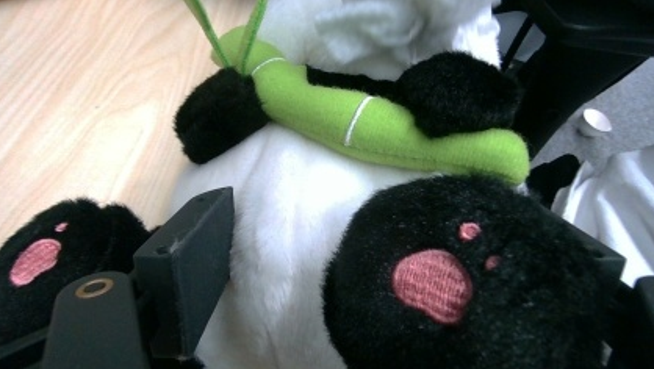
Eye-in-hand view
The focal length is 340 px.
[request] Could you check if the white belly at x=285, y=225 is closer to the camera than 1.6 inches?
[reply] nope
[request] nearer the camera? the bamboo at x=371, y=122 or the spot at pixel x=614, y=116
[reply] the bamboo at x=371, y=122
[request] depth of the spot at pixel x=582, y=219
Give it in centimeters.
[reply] 30.0 centimeters
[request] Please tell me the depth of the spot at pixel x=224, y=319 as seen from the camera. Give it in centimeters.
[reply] 9.4 centimeters
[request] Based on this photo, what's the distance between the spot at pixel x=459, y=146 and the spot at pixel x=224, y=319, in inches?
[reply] 3.0 inches
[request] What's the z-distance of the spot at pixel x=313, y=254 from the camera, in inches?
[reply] 3.4 inches
